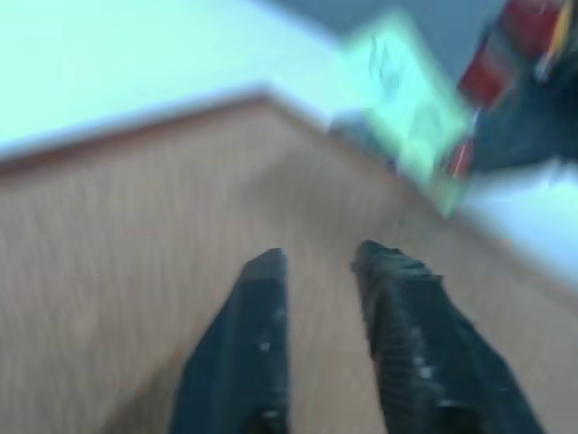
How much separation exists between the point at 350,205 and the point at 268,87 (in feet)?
0.540

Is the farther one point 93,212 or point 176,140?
point 176,140

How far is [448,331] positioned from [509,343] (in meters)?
0.190

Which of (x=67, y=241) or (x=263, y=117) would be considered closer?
(x=67, y=241)

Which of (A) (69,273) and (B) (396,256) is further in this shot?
(A) (69,273)

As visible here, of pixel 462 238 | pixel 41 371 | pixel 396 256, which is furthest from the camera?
pixel 462 238

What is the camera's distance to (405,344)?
67 millimetres

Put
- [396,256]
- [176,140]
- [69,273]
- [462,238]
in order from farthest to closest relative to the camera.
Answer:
[462,238] → [176,140] → [69,273] → [396,256]

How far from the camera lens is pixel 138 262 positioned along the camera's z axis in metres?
0.180

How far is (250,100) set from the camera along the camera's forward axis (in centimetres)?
35.5

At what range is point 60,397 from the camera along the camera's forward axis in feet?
0.424

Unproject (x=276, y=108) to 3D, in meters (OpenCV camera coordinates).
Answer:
(-0.010, -0.085, 0.361)

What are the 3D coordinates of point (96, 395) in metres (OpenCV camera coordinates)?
(-0.057, 0.053, 0.133)

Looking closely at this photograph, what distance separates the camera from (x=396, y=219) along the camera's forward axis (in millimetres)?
288

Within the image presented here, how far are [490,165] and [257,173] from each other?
13.5cm

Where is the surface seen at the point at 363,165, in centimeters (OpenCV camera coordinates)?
(5.3, -3.7, 33.1)

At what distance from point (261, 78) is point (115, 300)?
29.1cm

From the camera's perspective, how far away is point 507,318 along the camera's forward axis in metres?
0.248

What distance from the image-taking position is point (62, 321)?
0.148 m

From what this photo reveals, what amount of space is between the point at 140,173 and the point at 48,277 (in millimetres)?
81

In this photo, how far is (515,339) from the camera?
23.5 cm

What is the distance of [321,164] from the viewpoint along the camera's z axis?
30.8 centimetres
